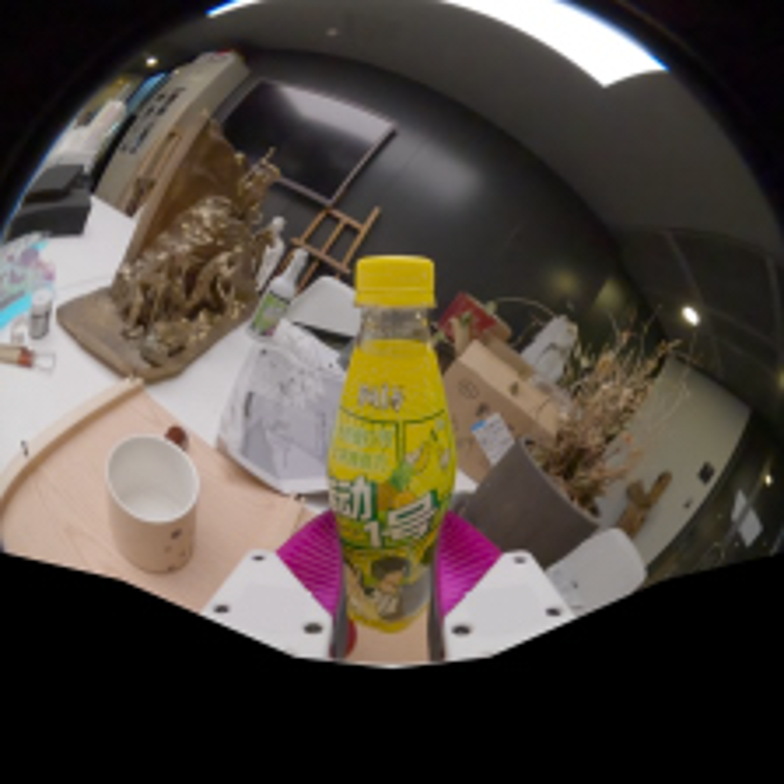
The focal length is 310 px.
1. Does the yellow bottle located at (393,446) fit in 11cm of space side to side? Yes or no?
Yes.
